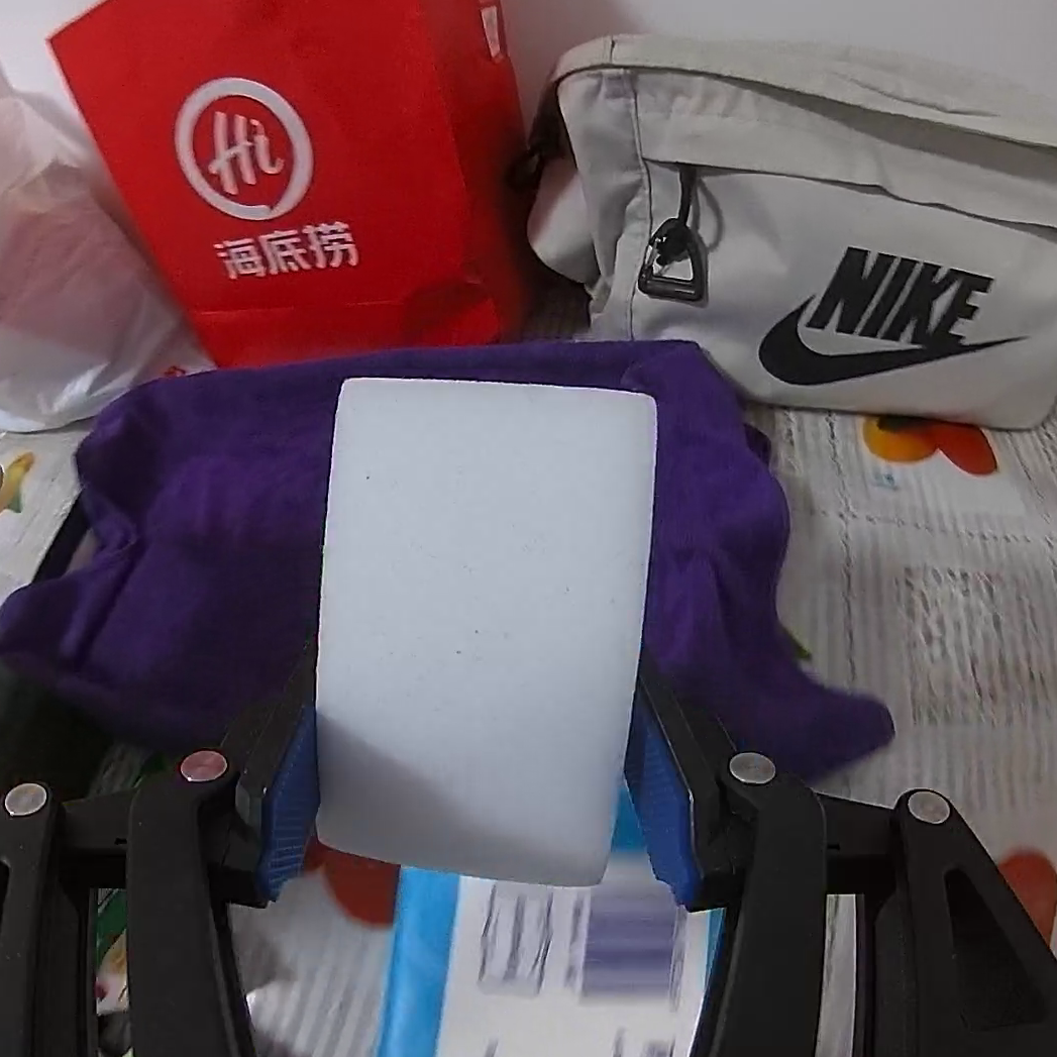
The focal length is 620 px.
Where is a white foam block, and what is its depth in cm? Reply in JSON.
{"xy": [482, 611], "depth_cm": 8.9}
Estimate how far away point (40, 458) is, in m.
0.41
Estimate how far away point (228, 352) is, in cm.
40.6
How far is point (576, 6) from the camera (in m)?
0.28
